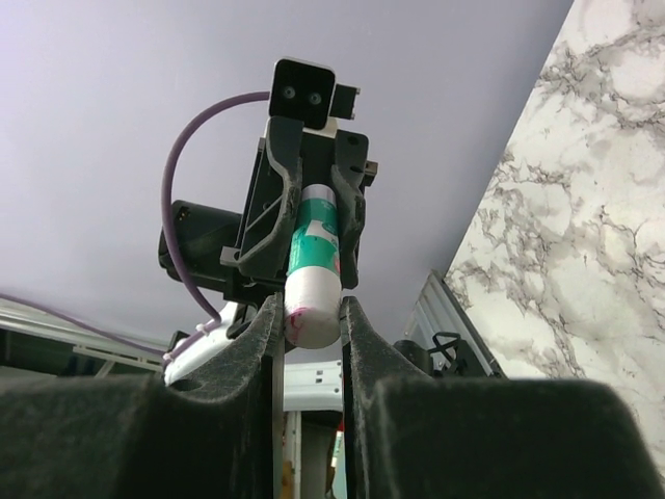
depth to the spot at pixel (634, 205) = 37.4 centimetres
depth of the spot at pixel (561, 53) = 54.9 centimetres
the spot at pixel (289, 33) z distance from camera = 60.2 centimetres
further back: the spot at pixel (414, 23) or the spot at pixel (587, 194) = the spot at pixel (414, 23)
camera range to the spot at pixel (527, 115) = 59.2 centimetres
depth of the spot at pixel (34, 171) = 65.4 centimetres
